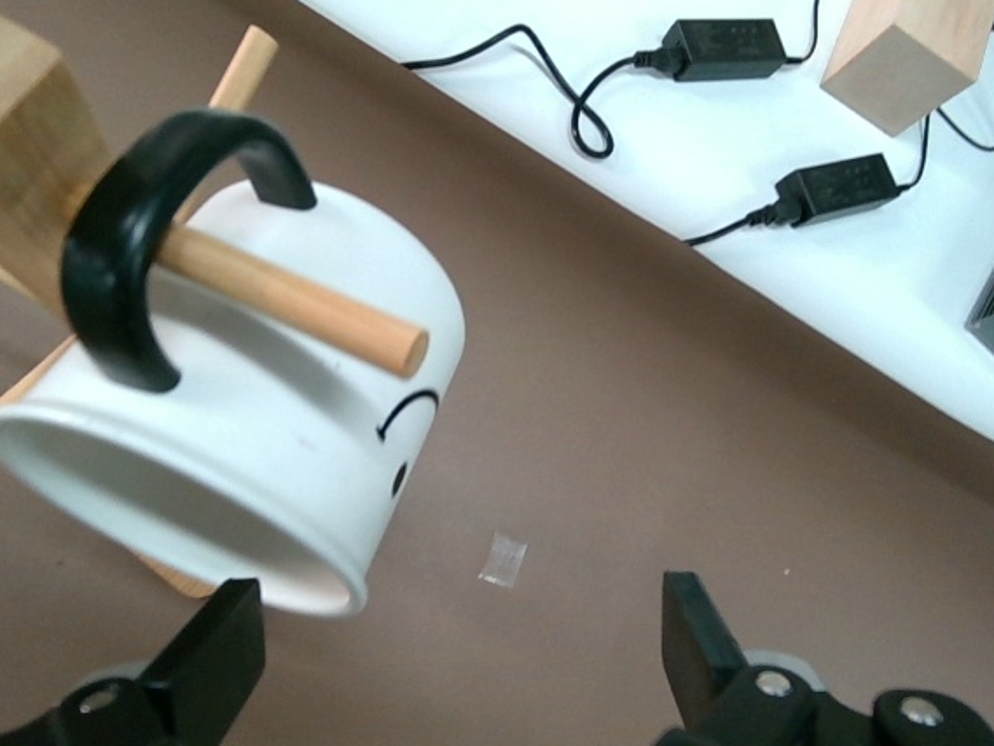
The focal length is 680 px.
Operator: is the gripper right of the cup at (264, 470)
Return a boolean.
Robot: true
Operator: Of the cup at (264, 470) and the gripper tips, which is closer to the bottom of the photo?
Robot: the gripper tips
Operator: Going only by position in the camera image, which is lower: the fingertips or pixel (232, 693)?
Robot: pixel (232, 693)
